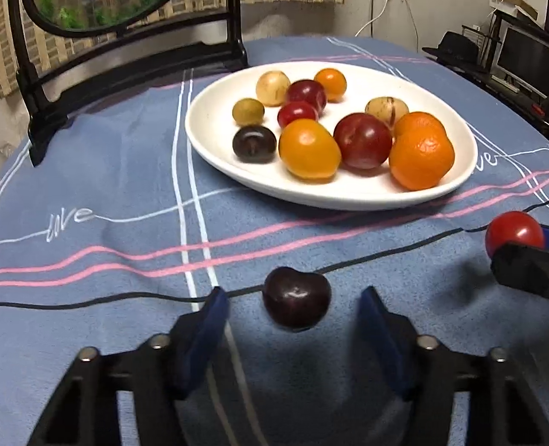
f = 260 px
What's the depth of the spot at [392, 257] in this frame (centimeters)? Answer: 13.9 cm
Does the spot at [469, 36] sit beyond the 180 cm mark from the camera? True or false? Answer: false
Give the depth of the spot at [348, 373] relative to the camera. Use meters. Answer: 0.102 m
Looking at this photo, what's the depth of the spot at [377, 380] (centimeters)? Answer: 9.9 cm
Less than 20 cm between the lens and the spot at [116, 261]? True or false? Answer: true
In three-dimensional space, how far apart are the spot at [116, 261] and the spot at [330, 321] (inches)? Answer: 5.0 in
